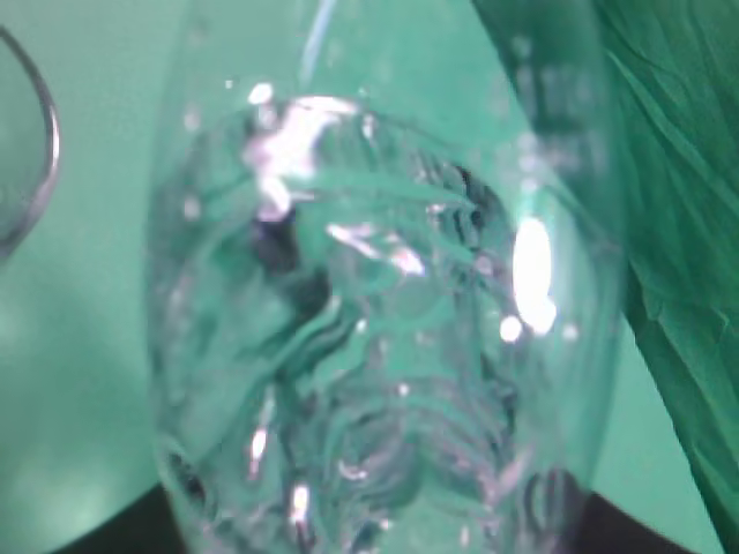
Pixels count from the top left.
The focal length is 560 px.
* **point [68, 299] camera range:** 17.6 cm
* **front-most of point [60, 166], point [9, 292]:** point [9, 292]
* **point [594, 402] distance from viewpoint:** 33.1 cm
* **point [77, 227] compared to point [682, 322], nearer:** point [77, 227]
